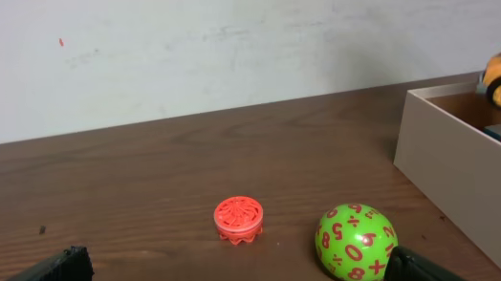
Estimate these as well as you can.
Q1. To slide the orange disc until it touches the ball, which way, left or right, must the orange disc be pushed as seen in the image?
A1. right

Q2. With the origin at the ball and x increasing to the right in the image, is the orange disc's x coordinate negative or positive?
A2. negative

